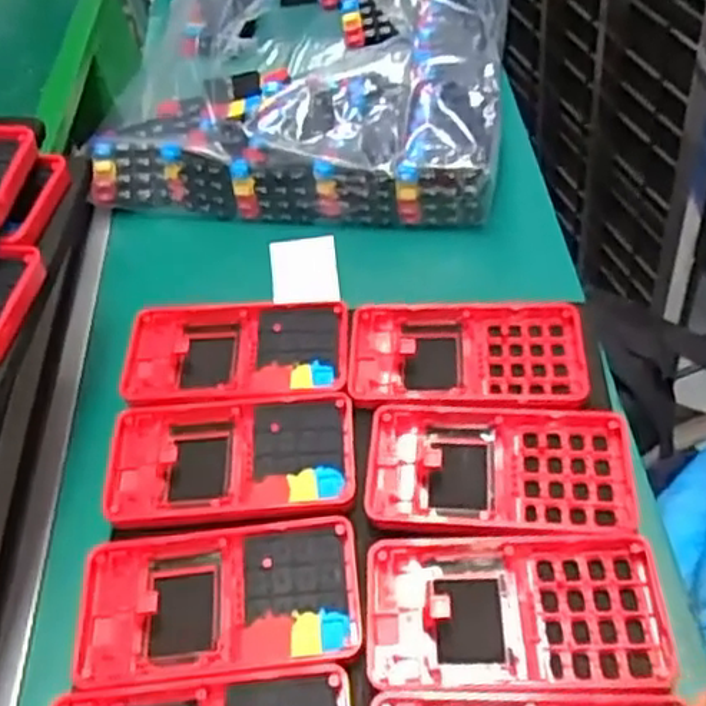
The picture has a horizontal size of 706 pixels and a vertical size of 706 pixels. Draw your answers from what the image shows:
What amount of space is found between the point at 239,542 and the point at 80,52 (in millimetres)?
340

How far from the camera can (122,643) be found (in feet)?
1.26

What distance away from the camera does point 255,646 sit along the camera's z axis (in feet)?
1.22

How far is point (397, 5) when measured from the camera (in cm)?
59.8

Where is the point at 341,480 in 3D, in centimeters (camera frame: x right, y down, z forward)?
(-0.6, 5.9, 41.5)

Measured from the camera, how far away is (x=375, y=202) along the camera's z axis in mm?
521

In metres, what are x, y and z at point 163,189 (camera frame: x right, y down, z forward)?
(-0.130, -0.113, 0.562)

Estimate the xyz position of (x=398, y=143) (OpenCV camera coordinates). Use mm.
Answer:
(29, -135, 522)

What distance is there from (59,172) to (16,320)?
88mm

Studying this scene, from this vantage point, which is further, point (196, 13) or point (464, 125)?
point (196, 13)

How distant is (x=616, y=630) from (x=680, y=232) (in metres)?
0.57

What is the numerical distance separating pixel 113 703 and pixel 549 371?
25.3 centimetres

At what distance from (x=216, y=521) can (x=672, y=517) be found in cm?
29.9

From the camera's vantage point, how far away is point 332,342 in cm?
46.7

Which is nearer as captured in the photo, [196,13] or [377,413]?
[377,413]

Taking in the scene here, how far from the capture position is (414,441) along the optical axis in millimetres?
437

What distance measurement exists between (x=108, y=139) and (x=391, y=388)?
0.905 feet

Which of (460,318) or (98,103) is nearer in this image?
(460,318)

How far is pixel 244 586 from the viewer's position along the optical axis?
15.27 inches

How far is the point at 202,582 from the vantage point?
0.40m

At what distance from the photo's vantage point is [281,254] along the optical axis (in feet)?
1.76

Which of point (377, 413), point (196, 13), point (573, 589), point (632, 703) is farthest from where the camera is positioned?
point (196, 13)

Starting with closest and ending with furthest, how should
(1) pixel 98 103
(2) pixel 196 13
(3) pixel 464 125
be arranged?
1. (3) pixel 464 125
2. (1) pixel 98 103
3. (2) pixel 196 13
